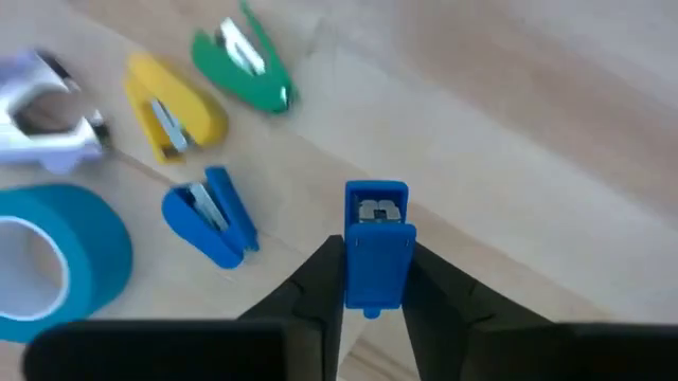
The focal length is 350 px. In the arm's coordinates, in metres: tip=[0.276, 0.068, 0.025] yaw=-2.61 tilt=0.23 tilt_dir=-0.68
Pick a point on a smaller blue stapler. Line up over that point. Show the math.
Smaller blue stapler: at (206, 216)
Where the gripper would land: (373, 250)
Offset right in the picture ≈ -0.065 m
Offset up in the picture ≈ 0.006 m
Picture right, in the arm's axes = (cos(yaw), sin(yaw)) = (cos(-2.61), sin(-2.61)) = (-0.862, -0.507)
Picture up, in the arm's axes = (-sin(yaw), cos(yaw)) = (0.507, -0.862)
Move = offset right × picture right + offset up × picture up = -0.065 × (-0.862, -0.507) + 0.006 × (0.507, -0.862) = (0.059, 0.028) m
Target = tip + move = (0.276, 0.068) + (0.059, 0.028) = (0.335, 0.096) m
Length of the move = √(0.059² + 0.028²) = 0.065 m
Lined up before the move (within 0.02 m)? 0.065 ≥ 0.02, so no
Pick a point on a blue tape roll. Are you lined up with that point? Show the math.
Blue tape roll: at (59, 211)
Where the gripper would land: (373, 250)
Offset right in the picture ≈ -0.118 m
Offset up in the picture ≈ 0.008 m
Picture right, in the arm's axes = (cos(yaw), sin(yaw)) = (cos(-2.61), sin(-2.61)) = (-0.862, -0.507)
Picture up, in the arm's axes = (-sin(yaw), cos(yaw)) = (0.507, -0.862)
Move = offset right × picture right + offset up × picture up = -0.118 × (-0.862, -0.507) + 0.008 × (0.507, -0.862) = (0.106, 0.053) m
Target = tip + move = (0.276, 0.068) + (0.106, 0.053) = (0.382, 0.121) m
Length of the move = √(0.106² + 0.053²) = 0.119 m
Lined up (within 0.02 m)? 0.119 ≥ 0.02, so no
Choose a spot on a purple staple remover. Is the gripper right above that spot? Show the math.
Purple staple remover: at (34, 75)
Where the gripper would land: (373, 250)
Offset right in the picture ≈ -0.131 m
Offset up in the picture ≈ 0.059 m
Picture right, in the arm's axes = (cos(yaw), sin(yaw)) = (cos(-2.61), sin(-2.61)) = (-0.862, -0.507)
Picture up, in the arm's axes = (-sin(yaw), cos(yaw)) = (0.507, -0.862)
Move = offset right × picture right + offset up × picture up = -0.131 × (-0.862, -0.507) + 0.059 × (0.507, -0.862) = (0.143, 0.016) m
Target = tip + move = (0.276, 0.068) + (0.143, 0.016) = (0.419, 0.084) m
Length of the move = √(0.143² + 0.016²) = 0.144 m
Lined up (within 0.02 m)? 0.144 ≥ 0.02, so no
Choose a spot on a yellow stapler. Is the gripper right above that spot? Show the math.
Yellow stapler: at (182, 118)
Where the gripper would land: (373, 250)
Offset right in the picture ≈ -0.071 m
Offset up in the picture ≈ 0.043 m
Picture right, in the arm's axes = (cos(yaw), sin(yaw)) = (cos(-2.61), sin(-2.61)) = (-0.862, -0.507)
Picture up, in the arm's axes = (-sin(yaw), cos(yaw)) = (0.507, -0.862)
Move = offset right × picture right + offset up × picture up = -0.071 × (-0.862, -0.507) + 0.043 × (0.507, -0.862) = (0.083, -0.001) m
Target = tip + move = (0.276, 0.068) + (0.083, -0.001) = (0.359, 0.067) m
Length of the move = √(0.083² + (-0.001)²) = 0.083 m
Lined up (within 0.02 m)? 0.083 ≥ 0.02, so no
